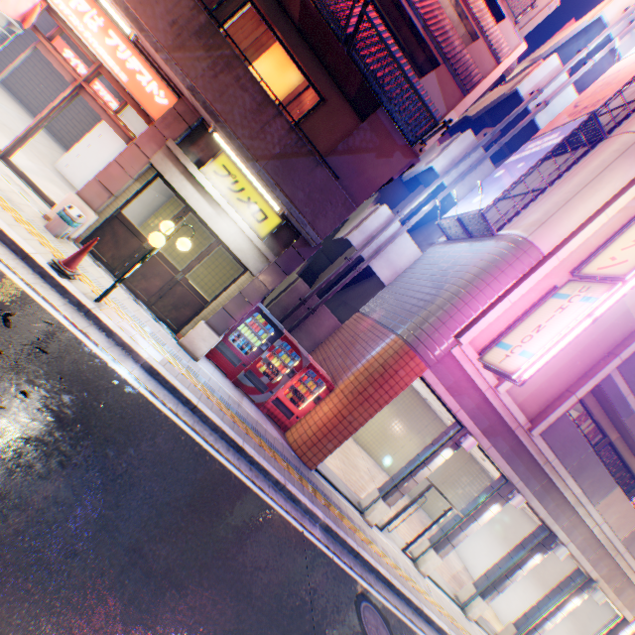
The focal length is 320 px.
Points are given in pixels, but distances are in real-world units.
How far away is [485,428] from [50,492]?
10433 mm

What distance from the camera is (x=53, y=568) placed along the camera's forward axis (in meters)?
2.95

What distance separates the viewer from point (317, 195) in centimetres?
703

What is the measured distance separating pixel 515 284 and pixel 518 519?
51.6ft

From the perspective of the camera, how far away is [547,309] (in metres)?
8.53

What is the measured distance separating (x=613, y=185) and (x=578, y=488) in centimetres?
954

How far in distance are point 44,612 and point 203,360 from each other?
6.15 meters

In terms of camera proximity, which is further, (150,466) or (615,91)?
(615,91)

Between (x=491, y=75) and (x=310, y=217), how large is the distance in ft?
28.6

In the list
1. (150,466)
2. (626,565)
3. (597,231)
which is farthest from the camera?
(626,565)

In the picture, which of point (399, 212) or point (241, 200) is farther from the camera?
point (399, 212)

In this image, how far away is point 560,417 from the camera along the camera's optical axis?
989cm

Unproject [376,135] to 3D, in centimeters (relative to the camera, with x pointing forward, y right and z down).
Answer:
(709, 132, -407)

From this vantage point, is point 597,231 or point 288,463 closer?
point 288,463

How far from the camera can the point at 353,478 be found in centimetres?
1213

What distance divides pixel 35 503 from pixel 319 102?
9232 mm

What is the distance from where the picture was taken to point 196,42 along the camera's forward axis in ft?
20.4

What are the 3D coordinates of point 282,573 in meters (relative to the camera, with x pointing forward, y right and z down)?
(5.40, -0.60, 4.36)

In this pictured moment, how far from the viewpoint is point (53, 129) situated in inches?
482

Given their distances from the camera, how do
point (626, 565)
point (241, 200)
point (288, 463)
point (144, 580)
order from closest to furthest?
point (144, 580) < point (241, 200) < point (288, 463) < point (626, 565)

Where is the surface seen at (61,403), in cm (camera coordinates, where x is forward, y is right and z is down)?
(429, -346, 116)

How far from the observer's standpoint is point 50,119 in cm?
748

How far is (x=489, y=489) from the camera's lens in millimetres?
10875
